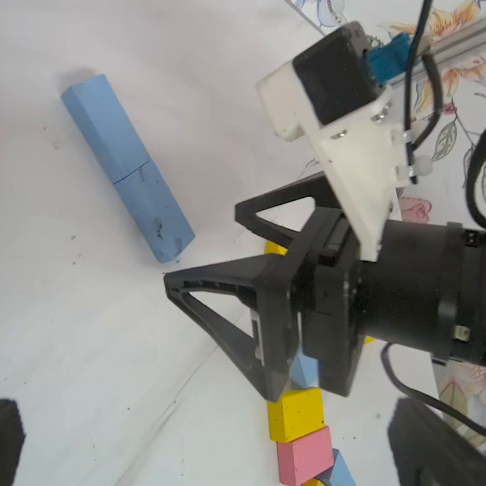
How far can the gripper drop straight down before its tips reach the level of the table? 13.3 centimeters
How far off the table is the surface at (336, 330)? 13.1 centimeters
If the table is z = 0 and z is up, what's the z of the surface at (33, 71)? 0.0 centimeters
